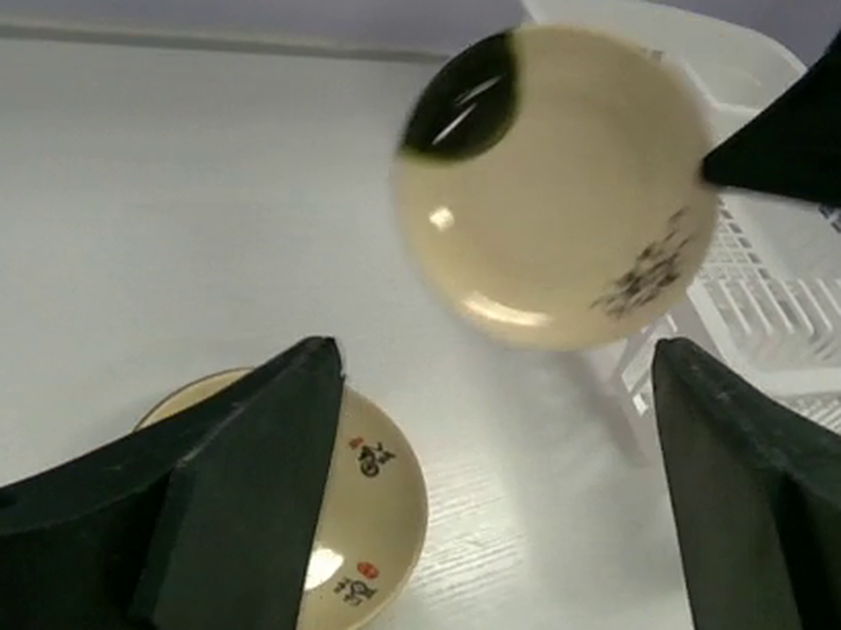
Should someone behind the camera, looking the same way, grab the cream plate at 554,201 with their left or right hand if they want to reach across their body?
left
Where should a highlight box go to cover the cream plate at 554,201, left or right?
right
